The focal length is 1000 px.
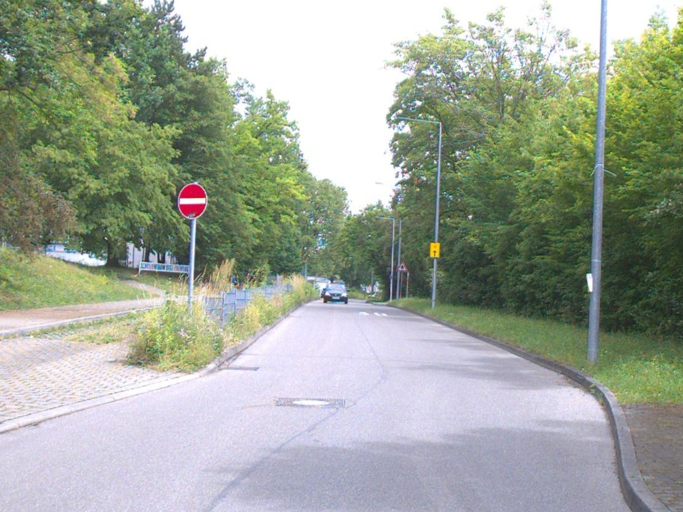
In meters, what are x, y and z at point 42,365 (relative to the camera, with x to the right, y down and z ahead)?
(-4.28, 1.50, 14.36)

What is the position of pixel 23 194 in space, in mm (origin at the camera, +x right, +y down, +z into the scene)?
(-9748, -1798, 30842)

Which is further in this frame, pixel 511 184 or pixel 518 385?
pixel 511 184

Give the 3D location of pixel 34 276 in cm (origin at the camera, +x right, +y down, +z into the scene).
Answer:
(-1089, 69, 3557)

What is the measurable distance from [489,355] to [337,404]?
8.81m

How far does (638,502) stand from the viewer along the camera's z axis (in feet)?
21.7

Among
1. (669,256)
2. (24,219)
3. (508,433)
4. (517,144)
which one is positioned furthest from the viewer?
(517,144)

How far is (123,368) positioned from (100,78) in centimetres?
1391

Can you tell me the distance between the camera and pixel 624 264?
75.6 feet

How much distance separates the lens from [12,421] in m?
9.46

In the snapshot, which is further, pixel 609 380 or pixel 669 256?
pixel 669 256

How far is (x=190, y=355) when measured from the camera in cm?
1497

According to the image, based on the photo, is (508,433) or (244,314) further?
(244,314)

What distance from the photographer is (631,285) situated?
916 inches

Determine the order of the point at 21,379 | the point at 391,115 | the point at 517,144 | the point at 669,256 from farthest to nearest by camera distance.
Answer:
1. the point at 391,115
2. the point at 517,144
3. the point at 669,256
4. the point at 21,379

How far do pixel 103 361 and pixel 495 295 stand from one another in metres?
28.3

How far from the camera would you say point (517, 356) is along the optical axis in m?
20.1

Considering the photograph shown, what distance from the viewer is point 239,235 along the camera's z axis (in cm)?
7291

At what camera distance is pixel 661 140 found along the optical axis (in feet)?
68.1

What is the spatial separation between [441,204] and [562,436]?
42.3m

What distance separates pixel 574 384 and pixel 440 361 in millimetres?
3814

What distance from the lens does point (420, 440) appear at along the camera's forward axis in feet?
30.5

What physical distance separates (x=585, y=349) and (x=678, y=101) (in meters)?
4.60
